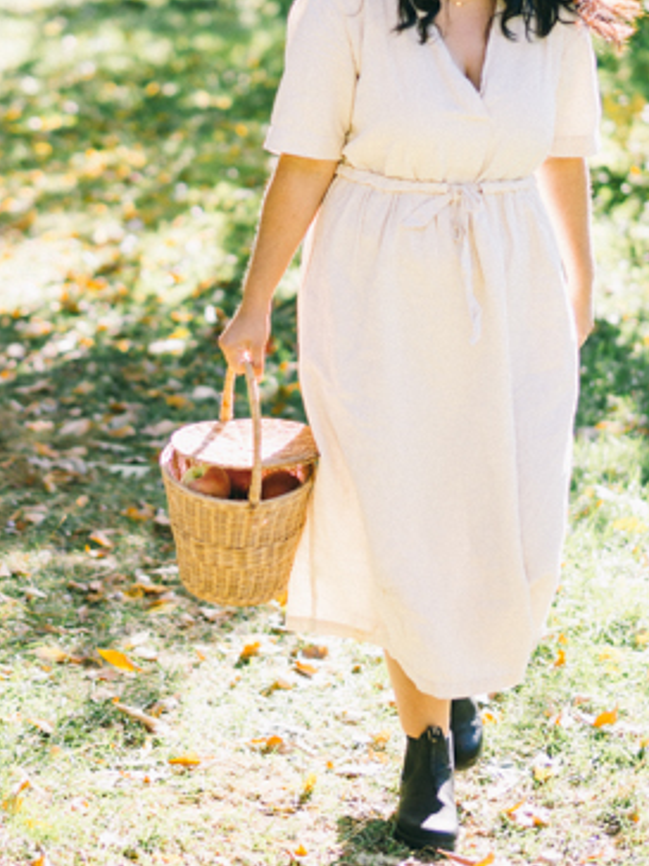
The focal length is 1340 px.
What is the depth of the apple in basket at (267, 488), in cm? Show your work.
Edges: (229, 484), (301, 485)
True size ≈ 17.3 cm
Size in the image = √((301 - 229)² + (485 - 484)²) = 72 px
Distance = focal length × true size / size in the image = 1340 × 17.3 / 72 = 322.0 cm
